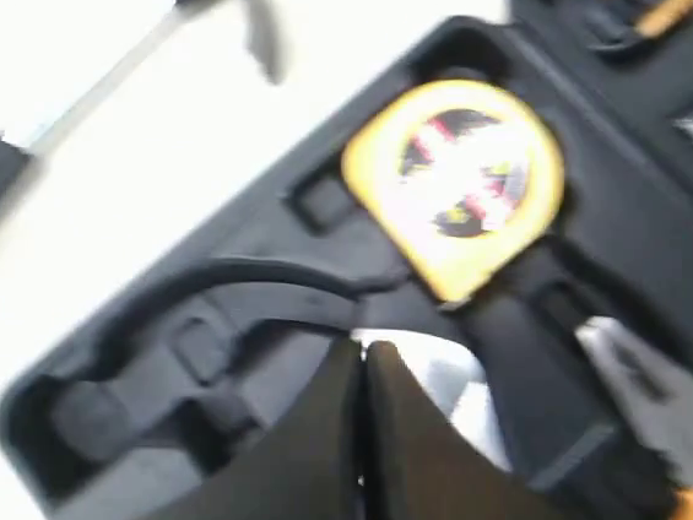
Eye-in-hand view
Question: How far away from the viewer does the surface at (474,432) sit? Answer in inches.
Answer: 7.0 inches

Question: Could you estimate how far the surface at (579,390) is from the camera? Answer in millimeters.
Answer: 176 millimeters

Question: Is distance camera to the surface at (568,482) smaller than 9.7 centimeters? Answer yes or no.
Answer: No

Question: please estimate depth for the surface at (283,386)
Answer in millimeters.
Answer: 191 millimeters

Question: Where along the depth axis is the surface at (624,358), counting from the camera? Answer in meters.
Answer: 0.177 meters

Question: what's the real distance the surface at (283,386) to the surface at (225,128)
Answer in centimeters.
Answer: 10.2 centimeters

